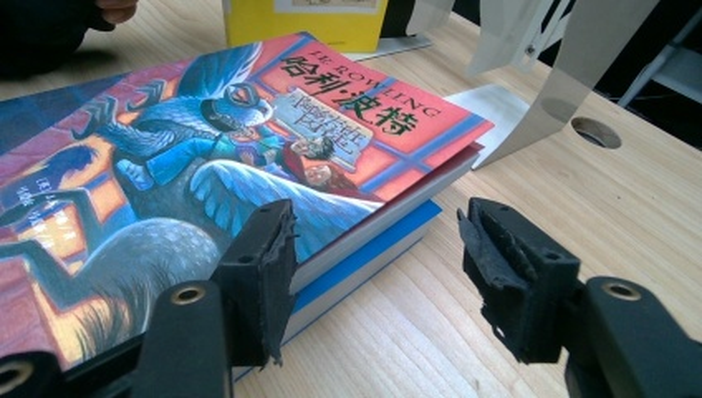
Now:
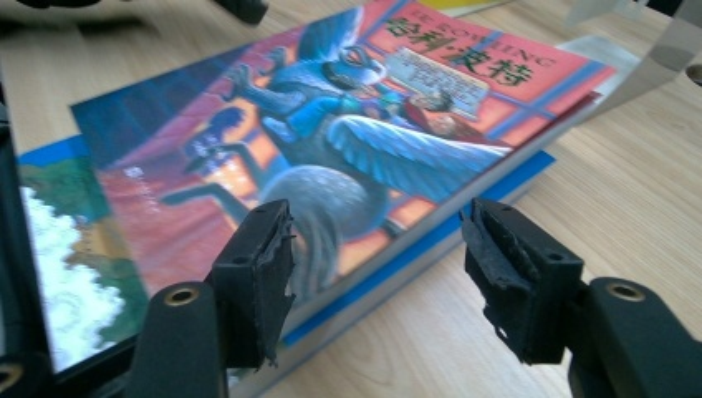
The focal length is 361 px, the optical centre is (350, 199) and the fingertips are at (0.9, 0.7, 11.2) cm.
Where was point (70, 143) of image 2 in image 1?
out of view
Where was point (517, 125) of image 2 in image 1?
[393, 177]
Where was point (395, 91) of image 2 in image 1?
[276, 135]
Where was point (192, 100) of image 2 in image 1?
[33, 135]
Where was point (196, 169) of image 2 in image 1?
[10, 222]
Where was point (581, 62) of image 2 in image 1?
[463, 114]
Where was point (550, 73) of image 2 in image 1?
[434, 124]
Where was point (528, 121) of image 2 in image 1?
[405, 174]
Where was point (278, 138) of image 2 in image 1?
[130, 185]
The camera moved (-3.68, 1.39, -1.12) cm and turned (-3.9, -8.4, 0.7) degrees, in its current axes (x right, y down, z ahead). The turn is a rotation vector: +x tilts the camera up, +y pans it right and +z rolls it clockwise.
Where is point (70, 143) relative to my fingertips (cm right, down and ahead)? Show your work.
Same point in image 1: out of view, so can't triangulate
Depth ~ 19.5 cm
Right of the camera ~ -15.3 cm
Down from the camera ~ -3.0 cm
Offset = (right, down, depth) - fingertips = (-15.3, -3.0, 19.5) - (0.9, 0.7, 11.2) = (-16.2, -3.7, 8.3) cm
Between the fingers? no
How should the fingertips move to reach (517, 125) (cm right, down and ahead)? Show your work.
Same point in image 1: (393, 177)
Lens distortion: small
With the camera's turn undone = (393, 177) rotated by (3.9, 8.4, -0.7) degrees = (448, 150)
Parallax in x = 448 - 517 = -69 px
Pixels from centre = 448 - 350 = 98 px
Depth = (focal length * move right - pixels from centre * move ahead) / parallax = (361 * (-3.68) - 98 * (-1.12)) / (-69) = (-1328.48 - (-109.76)) / (-69) = -1218.72 / (-69) = 17.7 cm
Right of the camera = (x - centre x) * depth / focal length = (517 - 350) * 17.7 / 361 = 8.2 cm
Down from the camera = (y - centre y) * depth / focal length = (125 - 199) * 17.7 / 361 = -3.6 cm
Offset = (right, down, depth) - fingertips = (8.2, -3.6, 17.7) - (0.9, 0.7, 11.2) = (7.3, -4.3, 6.5) cm
Between the fingers? no
